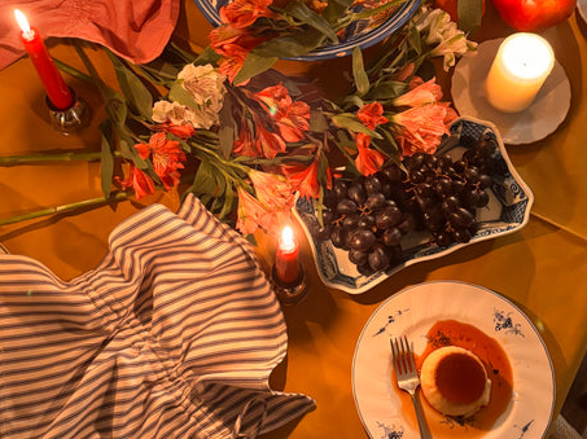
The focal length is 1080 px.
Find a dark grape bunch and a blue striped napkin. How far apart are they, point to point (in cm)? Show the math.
Dark grape bunch: pixel (410, 205), depth: about 109.7 cm
Blue striped napkin: pixel (134, 380), depth: about 106.4 cm
Gap across the image: about 32.4 cm
Depth gap = 109.7 - 106.4 = 3.3 cm
Distance = sqrt(gap across the image^2 + depth gap^2) = sqrt(32.4^2 + 3.3^2) = 32.6 cm
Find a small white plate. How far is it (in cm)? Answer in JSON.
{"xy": [448, 434], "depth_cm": 106.6}
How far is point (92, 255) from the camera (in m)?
1.153
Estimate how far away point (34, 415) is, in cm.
105.3
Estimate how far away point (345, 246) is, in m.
1.097
